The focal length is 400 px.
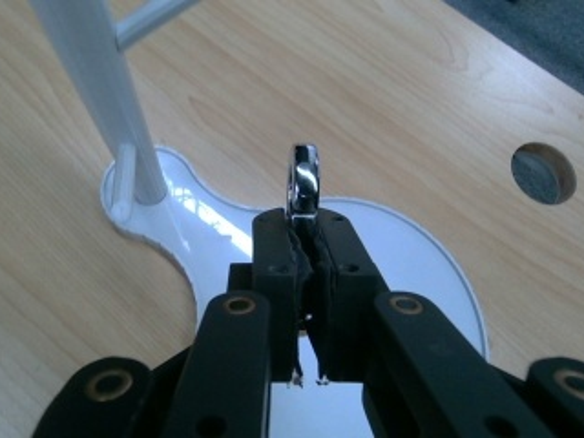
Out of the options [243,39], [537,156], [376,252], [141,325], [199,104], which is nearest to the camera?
[141,325]

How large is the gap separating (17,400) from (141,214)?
11.9 cm

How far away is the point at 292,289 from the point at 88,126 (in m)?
0.23

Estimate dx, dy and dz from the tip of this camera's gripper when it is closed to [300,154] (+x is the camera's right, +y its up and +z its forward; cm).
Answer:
(0.1, 2.2, -1.7)

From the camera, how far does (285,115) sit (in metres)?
0.28

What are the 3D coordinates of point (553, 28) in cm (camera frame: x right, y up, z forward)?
(81.2, 59.4, 128.7)

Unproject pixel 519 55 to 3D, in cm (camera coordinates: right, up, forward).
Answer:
(18.3, 13.2, 33.2)

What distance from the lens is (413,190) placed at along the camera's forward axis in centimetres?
27.8

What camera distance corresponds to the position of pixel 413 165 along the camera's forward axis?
0.28 metres

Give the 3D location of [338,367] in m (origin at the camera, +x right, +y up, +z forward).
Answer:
(0.009, -0.030, 0.081)

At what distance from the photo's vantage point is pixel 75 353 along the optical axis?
21.3 centimetres

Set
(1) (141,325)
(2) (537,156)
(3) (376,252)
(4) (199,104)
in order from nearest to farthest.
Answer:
(1) (141,325) → (3) (376,252) → (4) (199,104) → (2) (537,156)

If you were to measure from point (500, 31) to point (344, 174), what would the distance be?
1266 mm

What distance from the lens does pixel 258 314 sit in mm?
69

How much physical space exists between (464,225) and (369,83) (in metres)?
0.12

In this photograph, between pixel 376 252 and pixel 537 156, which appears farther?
pixel 537 156

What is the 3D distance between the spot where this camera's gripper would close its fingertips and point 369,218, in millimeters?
149

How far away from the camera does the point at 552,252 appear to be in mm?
281

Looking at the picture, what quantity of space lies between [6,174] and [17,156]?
0.01m

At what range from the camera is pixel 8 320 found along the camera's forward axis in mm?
212

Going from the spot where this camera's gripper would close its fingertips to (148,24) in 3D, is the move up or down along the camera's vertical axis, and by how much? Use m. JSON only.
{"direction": "up", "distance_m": 0.065}

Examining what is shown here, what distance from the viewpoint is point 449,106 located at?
305 mm

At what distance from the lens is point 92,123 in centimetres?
25.4

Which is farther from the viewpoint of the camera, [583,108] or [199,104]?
[583,108]

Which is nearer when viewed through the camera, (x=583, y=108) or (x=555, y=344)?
(x=555, y=344)

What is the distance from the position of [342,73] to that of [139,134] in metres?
0.18

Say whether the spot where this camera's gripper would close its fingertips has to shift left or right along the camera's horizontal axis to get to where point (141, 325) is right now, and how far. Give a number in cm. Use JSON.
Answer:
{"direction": "left", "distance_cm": 8.8}
